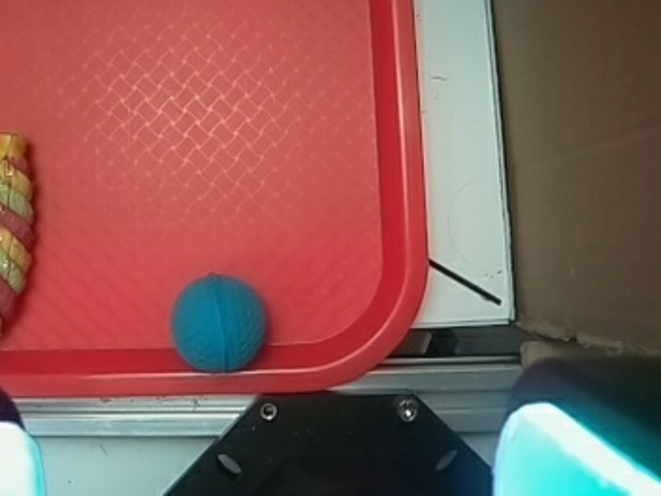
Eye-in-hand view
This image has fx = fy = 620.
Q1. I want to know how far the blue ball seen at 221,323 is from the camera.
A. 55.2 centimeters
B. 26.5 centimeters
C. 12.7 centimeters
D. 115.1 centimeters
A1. B

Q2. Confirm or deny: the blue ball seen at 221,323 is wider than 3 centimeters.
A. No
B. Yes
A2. B

